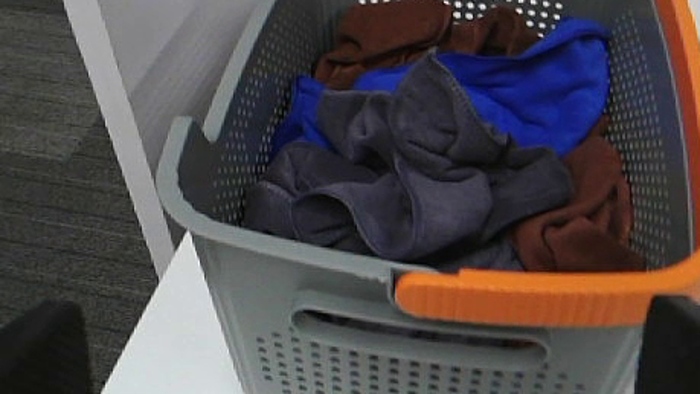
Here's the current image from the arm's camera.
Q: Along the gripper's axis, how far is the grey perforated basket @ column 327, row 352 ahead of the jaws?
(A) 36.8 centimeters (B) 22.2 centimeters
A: (B) 22.2 centimeters
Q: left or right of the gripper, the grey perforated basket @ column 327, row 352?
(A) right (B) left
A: (B) left
